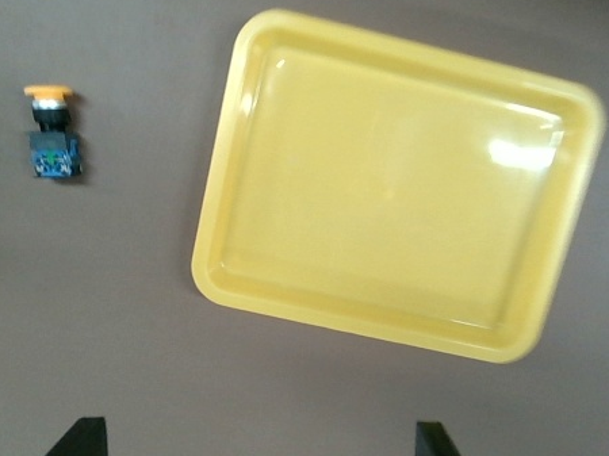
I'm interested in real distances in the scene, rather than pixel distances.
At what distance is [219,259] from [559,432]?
391mm

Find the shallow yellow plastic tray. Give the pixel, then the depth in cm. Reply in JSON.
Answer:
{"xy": [399, 186], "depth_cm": 49.7}

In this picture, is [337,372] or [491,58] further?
[337,372]

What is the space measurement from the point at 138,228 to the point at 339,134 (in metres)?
0.209

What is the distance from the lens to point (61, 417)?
520 mm

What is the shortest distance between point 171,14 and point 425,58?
0.230 m

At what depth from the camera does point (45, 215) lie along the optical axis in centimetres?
49.4

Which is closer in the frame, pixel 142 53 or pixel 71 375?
pixel 142 53

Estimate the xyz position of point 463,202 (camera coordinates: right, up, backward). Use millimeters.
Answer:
(151, 24, -501)

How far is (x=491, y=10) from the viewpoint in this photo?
478 millimetres

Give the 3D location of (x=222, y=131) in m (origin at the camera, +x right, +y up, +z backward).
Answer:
(-0.073, 0.085, -0.467)

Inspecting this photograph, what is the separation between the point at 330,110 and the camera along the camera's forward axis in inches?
19.12

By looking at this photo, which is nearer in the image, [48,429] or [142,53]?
[142,53]

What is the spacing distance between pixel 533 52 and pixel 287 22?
0.747ft

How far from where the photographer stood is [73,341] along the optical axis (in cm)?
51.0

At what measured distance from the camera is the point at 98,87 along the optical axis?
0.479m

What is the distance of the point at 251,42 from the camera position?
1.486 feet

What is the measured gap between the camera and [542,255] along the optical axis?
0.495 meters
